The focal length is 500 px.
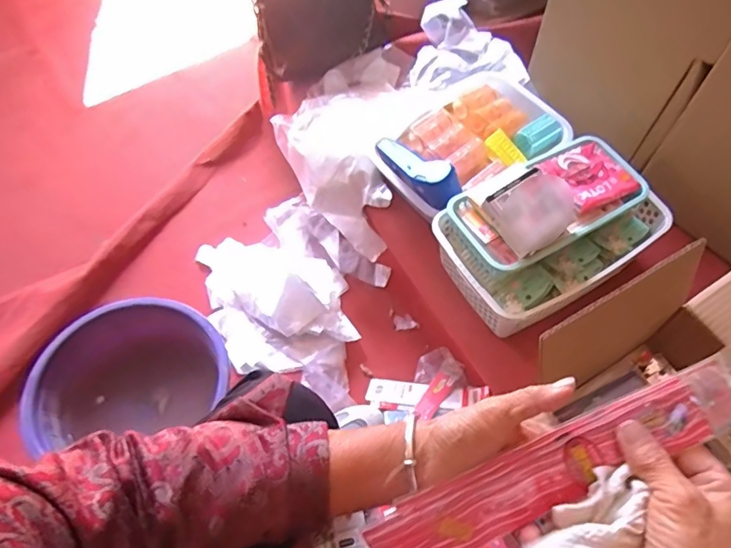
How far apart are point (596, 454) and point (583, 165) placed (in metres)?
0.49

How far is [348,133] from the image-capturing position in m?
0.95

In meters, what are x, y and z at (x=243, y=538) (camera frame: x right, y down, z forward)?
(-0.078, 0.172, 0.315)

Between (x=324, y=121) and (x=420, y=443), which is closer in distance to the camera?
(x=420, y=443)

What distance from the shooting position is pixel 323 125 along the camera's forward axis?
951 mm

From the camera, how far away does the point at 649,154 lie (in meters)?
0.76

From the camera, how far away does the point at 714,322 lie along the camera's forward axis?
53.7cm

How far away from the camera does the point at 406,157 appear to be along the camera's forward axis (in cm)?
75.8

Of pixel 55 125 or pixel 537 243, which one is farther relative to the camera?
pixel 55 125

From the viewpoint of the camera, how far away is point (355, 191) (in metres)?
0.88

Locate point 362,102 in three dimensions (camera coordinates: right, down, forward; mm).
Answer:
(1, -309, 969)

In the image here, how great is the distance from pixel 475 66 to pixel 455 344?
50.5cm

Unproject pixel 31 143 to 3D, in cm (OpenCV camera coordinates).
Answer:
(-73.0, -27.9, 123.9)

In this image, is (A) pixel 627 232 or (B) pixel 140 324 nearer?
(A) pixel 627 232

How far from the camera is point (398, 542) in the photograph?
0.31 m

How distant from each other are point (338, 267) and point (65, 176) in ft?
2.16

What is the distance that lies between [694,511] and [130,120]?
1.38 meters

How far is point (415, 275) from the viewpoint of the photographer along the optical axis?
89.8 cm

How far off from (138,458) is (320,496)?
0.12 metres

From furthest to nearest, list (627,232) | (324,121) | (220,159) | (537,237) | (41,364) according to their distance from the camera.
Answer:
(220,159)
(324,121)
(41,364)
(627,232)
(537,237)

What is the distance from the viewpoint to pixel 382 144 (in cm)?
80.3

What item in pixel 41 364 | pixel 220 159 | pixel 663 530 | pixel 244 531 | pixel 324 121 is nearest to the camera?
pixel 663 530

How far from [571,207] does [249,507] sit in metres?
0.52
